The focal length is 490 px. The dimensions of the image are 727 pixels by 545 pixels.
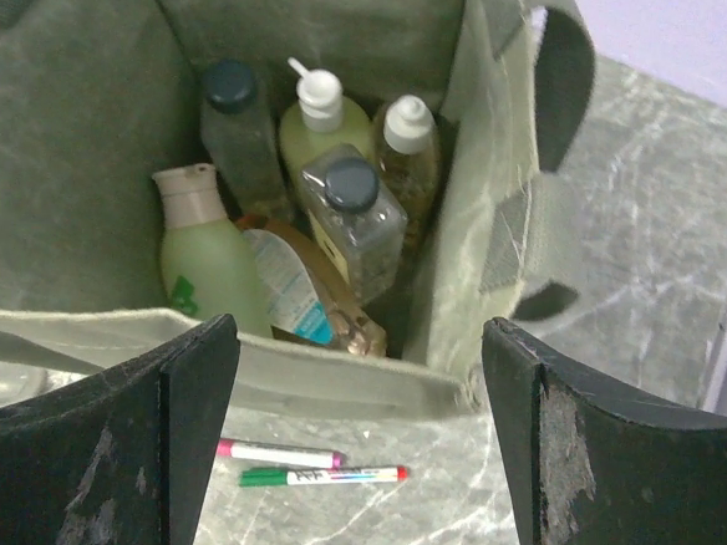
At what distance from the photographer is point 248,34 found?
327 millimetres

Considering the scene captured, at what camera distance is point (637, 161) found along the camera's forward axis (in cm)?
51.2

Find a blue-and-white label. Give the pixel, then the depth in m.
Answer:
(298,296), 0.414 m

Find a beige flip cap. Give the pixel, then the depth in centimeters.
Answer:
(191,198), 36.3 centimeters

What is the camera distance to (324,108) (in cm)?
34.2

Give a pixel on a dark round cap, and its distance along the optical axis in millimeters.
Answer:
[351,186], 306 millimeters

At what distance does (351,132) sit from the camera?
1.229 feet

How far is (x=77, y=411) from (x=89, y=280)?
0.254 metres

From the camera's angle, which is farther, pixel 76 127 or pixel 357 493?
pixel 357 493

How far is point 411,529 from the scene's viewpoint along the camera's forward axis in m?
0.412

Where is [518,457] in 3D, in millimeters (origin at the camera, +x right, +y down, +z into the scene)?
(35, 42, 109)

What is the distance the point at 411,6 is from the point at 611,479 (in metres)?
0.286

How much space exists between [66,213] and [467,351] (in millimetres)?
253

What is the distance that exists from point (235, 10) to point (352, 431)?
339 millimetres

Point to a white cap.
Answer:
(407,144)

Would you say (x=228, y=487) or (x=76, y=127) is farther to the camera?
(x=228, y=487)

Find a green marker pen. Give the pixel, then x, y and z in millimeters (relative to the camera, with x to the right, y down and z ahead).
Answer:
[323,475], at (-34, 172, 417)

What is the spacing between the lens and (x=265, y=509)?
41.7 cm

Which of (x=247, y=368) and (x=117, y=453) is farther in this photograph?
(x=247, y=368)

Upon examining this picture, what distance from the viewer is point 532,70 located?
190mm

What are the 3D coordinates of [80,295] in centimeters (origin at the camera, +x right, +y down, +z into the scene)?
(-16.4, 1.3, 28.7)

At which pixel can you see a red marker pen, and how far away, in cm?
[276, 453], 42.3 cm

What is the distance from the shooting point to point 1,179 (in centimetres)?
24.8
